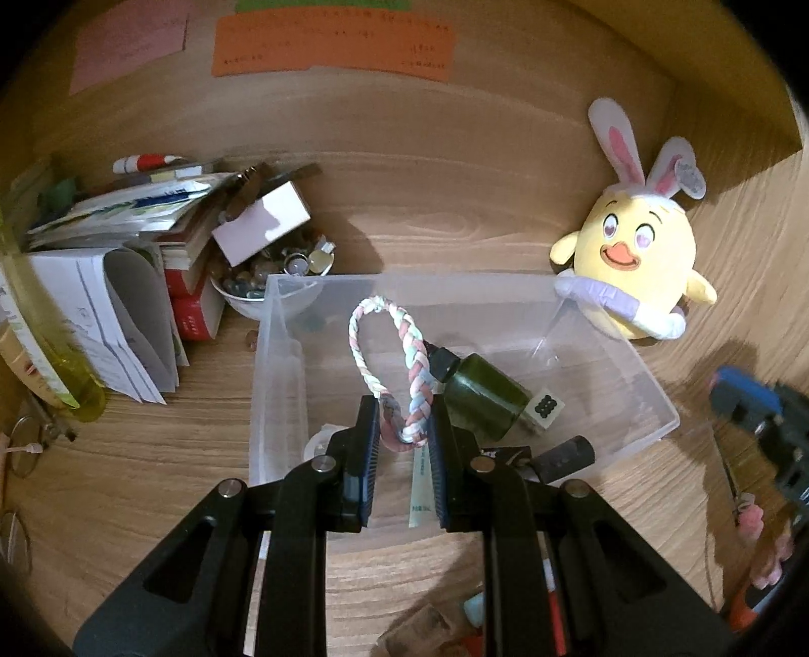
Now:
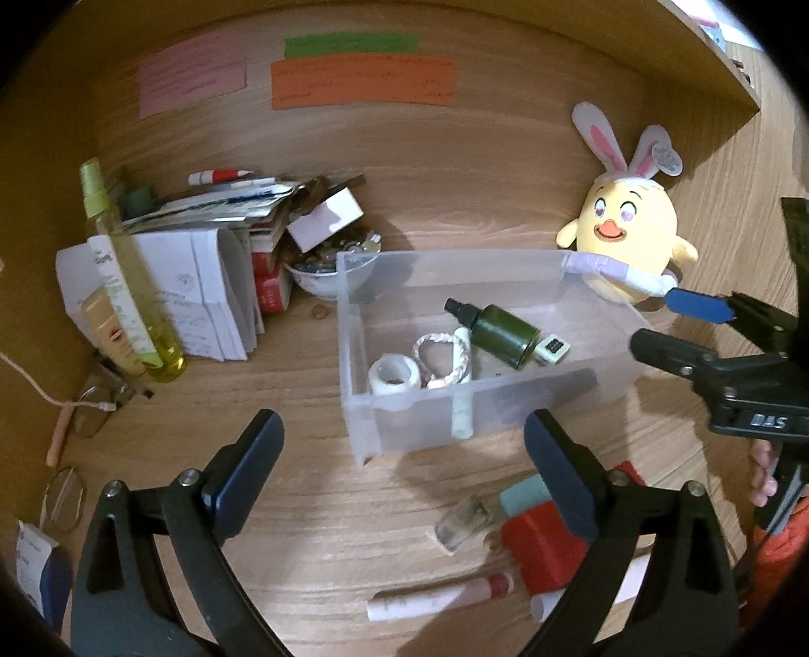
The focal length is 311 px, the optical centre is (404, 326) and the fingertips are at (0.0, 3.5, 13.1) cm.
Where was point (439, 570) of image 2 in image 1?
out of view
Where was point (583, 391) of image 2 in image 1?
[576, 469]
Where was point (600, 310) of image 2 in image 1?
[596, 346]
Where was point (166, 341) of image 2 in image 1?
[80, 378]
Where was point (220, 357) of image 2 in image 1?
[138, 398]
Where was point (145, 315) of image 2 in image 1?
[53, 350]
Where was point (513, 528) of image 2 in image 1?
[477, 647]
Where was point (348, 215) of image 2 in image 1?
[290, 218]
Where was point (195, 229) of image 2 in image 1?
[83, 252]
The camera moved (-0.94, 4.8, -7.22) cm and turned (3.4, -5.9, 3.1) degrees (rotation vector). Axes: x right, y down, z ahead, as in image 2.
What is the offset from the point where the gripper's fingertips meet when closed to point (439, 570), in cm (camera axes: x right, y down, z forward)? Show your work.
Same point in image 1: out of view, so can't triangulate
Depth: about 14.4 cm
Right of the camera: about 2.1 cm
Down from the camera: about 14.8 cm
Offset = (right, down, depth) - fingertips = (2.1, 14.8, 14.4) - (0.0, 3.5, 13.1) = (2.1, 11.3, 1.3) cm
Between the fingers? no
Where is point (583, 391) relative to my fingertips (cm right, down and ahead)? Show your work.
Same point in image 1: (576, 469)
Lens distortion: too large to triangulate
Depth: about 20.8 cm
Right of the camera: about 13.8 cm
Down from the camera: about 5.0 cm
Offset = (right, down, depth) - fingertips = (13.8, 5.0, 20.8) - (0.0, 3.5, 13.1) = (13.8, 1.5, 7.7) cm
Between the fingers? no
